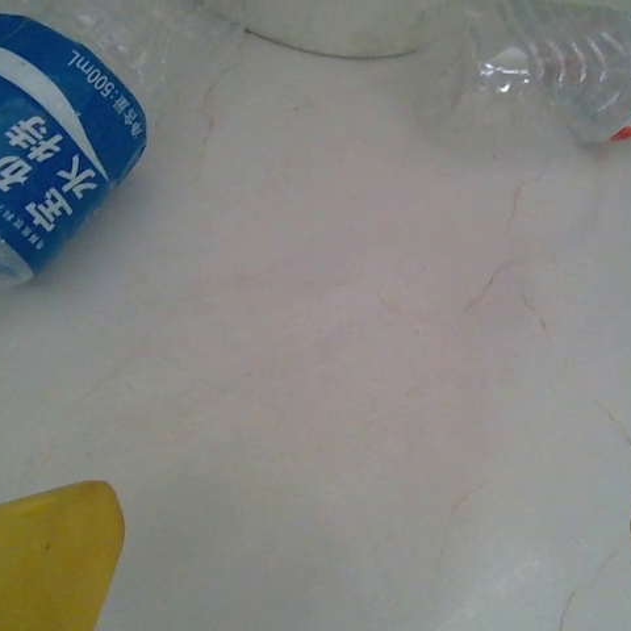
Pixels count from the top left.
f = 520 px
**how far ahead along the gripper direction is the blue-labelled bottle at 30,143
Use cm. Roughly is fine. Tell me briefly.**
Still 8 cm.

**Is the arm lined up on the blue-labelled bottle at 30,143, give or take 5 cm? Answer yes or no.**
no

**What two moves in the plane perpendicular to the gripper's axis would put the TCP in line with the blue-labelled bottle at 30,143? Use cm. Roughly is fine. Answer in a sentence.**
It's 10 cm left and 5 cm up.

